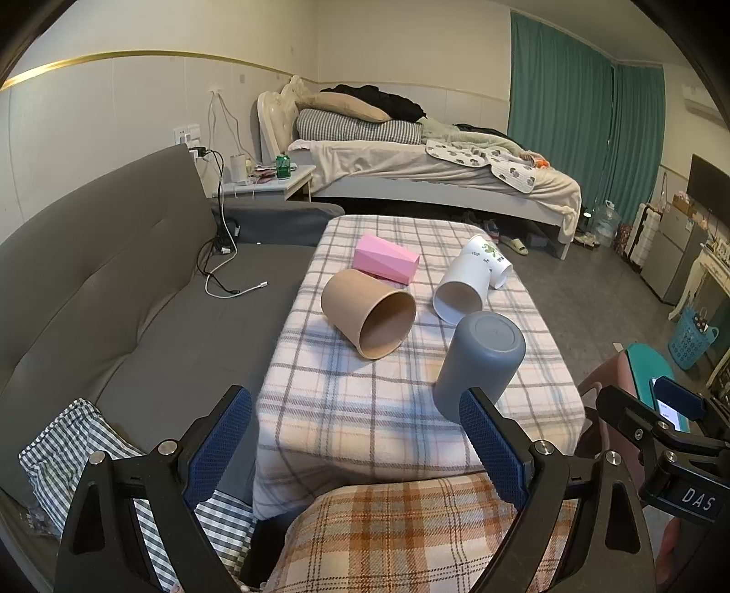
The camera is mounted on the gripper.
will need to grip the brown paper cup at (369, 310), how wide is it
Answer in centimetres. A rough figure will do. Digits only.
8
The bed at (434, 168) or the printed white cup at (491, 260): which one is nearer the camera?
printed white cup
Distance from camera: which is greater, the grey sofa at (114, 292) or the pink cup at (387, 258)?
grey sofa
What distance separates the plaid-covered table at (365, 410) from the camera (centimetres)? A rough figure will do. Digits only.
28
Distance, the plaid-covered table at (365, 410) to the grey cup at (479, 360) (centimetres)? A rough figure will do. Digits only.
13
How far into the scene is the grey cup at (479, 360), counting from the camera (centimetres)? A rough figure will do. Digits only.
21
